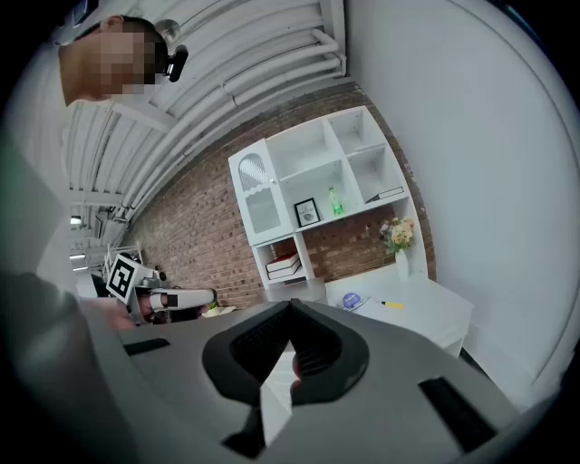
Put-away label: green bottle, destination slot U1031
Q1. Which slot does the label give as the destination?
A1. Slot U1031

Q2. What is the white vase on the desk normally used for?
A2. It is normally used for holding and displaying flowers.

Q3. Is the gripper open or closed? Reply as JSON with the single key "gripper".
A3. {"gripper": "closed"}

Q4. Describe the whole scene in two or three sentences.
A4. A gripper points toward a white desk with a white shelving unit above it, set against a brick wall. The shelves hold a few items, including a framed picture and a green bottle, and a vase of flowers stands on the desk. A person's head is visible at the upper left, beneath a white ceiling with exposed pipes.

Q5. Can you measure point x=379, y=182 to point x=219, y=200 in centimetres?
A5. 142.4cm

Q6. From the camera, how far is the box at x=304, y=289 in centimetres?
A6. It's about 70.2cm away.

Q7. Determine the distance from the spot at x=392, y=304 to the box at x=304, y=289. Answer in centimetres.
A7. Approximately 47.5cm.

